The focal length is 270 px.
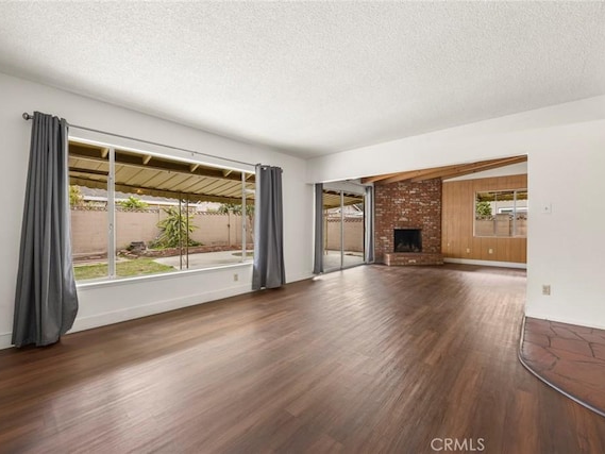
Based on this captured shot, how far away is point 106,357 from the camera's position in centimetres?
243

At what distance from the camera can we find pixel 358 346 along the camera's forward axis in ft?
8.42

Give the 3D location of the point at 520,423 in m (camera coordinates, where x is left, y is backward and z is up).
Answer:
(-1.24, -1.51, -1.11)

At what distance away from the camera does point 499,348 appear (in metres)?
2.45

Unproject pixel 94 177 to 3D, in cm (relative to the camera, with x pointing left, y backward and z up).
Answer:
(244, -331, 59)

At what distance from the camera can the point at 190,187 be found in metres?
4.32

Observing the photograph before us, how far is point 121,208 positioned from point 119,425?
2.67 meters

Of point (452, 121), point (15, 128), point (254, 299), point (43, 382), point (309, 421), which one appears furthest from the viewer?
point (254, 299)

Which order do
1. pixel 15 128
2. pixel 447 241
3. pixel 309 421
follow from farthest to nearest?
pixel 447 241, pixel 15 128, pixel 309 421

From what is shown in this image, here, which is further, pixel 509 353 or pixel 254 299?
pixel 254 299

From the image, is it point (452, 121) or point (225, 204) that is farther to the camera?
point (225, 204)

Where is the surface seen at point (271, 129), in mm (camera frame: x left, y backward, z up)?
(431, -3928, 1396)

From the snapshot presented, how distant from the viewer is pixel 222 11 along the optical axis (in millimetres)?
1766

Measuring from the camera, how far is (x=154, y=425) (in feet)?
5.20

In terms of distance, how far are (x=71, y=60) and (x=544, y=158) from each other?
4895 mm

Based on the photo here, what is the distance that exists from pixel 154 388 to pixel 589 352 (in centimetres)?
359

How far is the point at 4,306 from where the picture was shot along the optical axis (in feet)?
8.63

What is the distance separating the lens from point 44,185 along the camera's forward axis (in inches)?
107

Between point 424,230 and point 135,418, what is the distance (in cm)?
799

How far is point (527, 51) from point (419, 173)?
5.00m

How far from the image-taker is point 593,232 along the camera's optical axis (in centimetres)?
287

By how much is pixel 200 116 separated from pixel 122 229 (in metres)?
1.72
